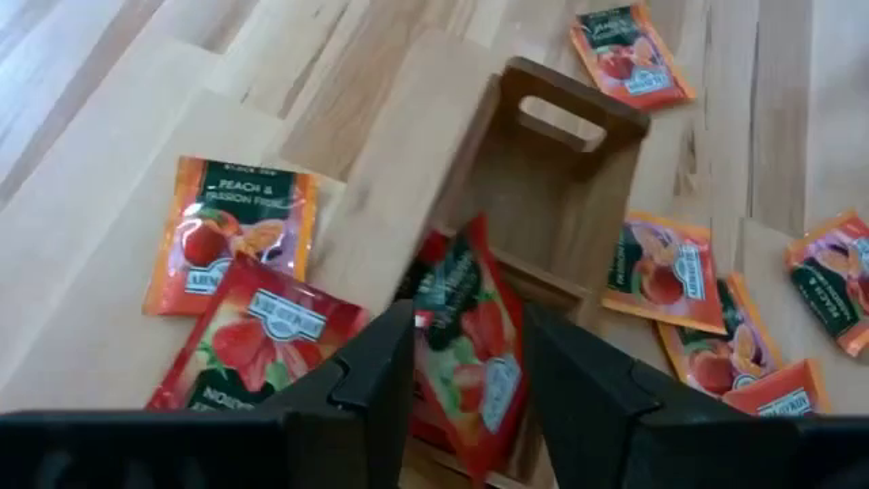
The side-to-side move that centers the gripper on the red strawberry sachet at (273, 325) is 8.2 centimeters to the left.
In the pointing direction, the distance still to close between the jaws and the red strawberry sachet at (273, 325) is 7.2 centimeters.
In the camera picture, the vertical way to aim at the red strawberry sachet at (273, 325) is down.
